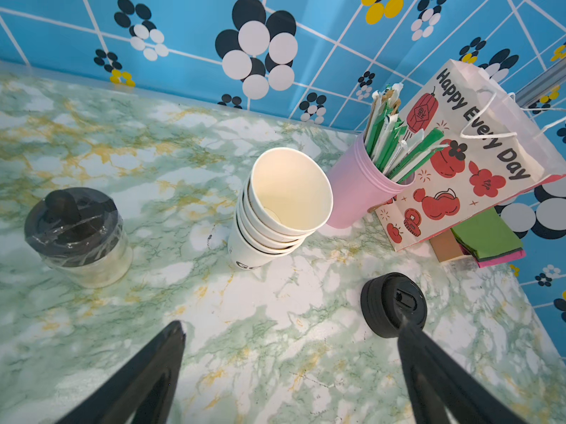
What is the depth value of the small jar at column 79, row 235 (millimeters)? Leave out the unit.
205
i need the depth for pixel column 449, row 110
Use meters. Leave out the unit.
0.349
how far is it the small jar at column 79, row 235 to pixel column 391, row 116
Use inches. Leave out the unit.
12.8
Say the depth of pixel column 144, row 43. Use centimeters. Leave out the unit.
38.1
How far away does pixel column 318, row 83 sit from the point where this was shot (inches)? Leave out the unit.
19.8
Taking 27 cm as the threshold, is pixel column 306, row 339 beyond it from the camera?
yes
